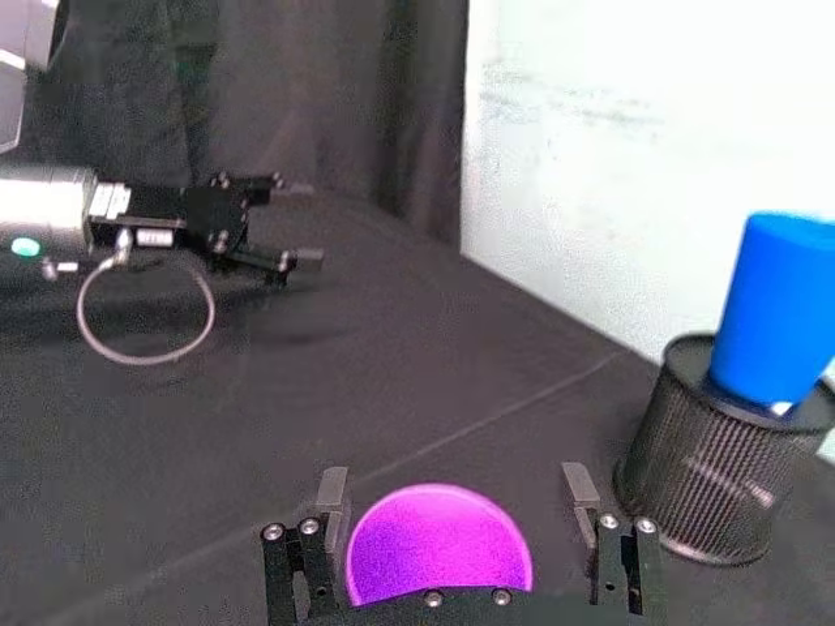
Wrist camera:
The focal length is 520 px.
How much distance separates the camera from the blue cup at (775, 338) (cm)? 23 centimetres
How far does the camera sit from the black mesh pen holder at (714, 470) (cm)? 25 centimetres
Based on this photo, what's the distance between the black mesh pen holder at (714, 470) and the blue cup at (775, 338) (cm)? 7 centimetres
